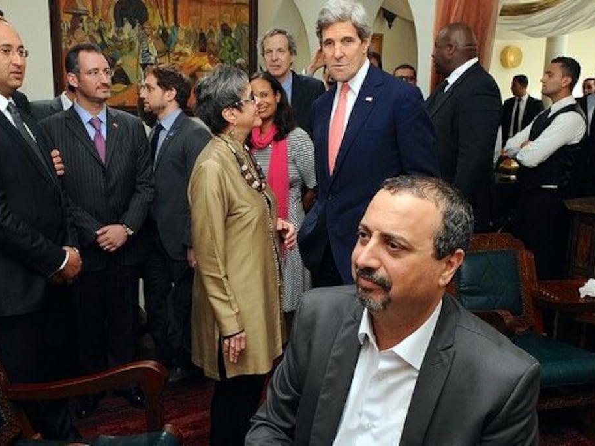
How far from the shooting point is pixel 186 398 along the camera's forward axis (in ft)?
10.8

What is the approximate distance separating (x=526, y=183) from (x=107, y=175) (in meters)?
2.67

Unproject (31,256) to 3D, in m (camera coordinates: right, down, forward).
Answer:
(-0.94, 0.12, 2.28)

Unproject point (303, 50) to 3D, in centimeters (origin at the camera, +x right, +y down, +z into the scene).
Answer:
(9, -245, 896)

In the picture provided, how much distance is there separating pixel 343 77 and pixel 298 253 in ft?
3.40

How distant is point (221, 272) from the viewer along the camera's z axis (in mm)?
2163

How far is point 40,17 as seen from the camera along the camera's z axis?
6.10 metres

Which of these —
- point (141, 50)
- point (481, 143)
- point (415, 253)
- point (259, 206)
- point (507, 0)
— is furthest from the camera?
point (507, 0)

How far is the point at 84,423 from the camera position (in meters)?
2.99

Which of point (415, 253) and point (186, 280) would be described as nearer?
point (415, 253)

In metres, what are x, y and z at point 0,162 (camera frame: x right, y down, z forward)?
(-1.03, -0.21, 2.24)

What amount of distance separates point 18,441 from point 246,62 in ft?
21.1

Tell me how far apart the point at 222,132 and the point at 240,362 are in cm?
83

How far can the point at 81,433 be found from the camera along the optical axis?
9.44 ft

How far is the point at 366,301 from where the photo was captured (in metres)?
1.36

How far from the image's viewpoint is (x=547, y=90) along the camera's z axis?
4.16 meters

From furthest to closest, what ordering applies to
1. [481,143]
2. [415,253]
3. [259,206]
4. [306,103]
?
[306,103] → [481,143] → [259,206] → [415,253]

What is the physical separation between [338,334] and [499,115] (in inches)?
81.9

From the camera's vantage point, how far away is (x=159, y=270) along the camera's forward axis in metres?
3.45

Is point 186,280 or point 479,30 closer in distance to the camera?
point 186,280

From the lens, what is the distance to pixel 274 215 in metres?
2.40

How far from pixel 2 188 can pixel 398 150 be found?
1420 millimetres

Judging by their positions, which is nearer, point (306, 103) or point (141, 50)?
point (306, 103)
